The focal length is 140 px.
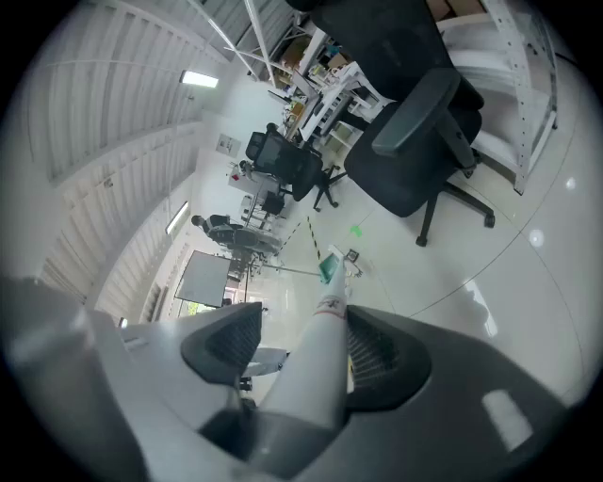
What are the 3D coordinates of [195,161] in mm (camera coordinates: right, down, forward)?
(-3265, -2338, 3381)

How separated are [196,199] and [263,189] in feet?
8.818

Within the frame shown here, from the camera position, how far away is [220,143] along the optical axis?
313.5 cm

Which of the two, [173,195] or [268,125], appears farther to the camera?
[173,195]

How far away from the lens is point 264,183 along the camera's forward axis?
374.5 cm

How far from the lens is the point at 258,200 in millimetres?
3927

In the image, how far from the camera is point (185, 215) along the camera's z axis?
4.340 metres

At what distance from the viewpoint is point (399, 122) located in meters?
0.198

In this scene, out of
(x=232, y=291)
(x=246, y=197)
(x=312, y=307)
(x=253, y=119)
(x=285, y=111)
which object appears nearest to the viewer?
(x=312, y=307)

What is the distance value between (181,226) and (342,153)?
5.681m

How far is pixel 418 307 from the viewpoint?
0.634m

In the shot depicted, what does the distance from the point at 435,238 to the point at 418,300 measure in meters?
0.374

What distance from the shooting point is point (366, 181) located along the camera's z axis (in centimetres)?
55.4

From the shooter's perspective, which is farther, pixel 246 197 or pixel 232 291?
pixel 232 291

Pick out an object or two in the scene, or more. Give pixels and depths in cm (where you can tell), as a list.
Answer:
- dustpan (328, 267): 141.7 cm
- broom handle (324, 329)

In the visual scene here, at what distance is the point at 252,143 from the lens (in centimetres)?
151.0

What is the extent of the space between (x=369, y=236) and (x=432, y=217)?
0.497m

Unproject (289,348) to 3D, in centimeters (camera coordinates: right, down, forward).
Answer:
(-17.8, 142.4, 156.3)
